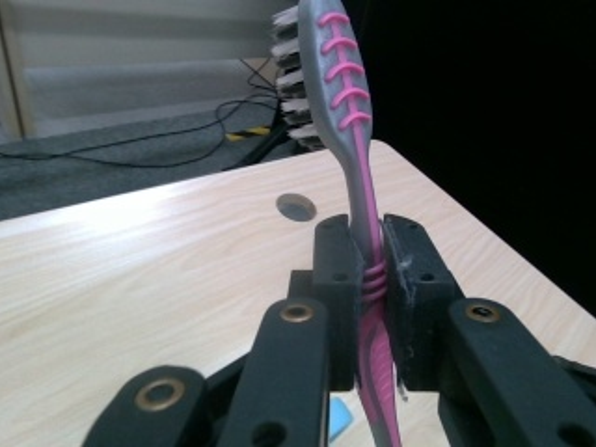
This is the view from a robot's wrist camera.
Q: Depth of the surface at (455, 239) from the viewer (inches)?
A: around 20.8 inches
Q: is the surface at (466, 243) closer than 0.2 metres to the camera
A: no
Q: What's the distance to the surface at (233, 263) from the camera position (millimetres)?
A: around 400 millimetres
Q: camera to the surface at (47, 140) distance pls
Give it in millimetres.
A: around 1407 millimetres
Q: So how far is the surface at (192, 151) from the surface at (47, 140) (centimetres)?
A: around 46.7 centimetres
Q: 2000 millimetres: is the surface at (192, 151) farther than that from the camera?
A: no
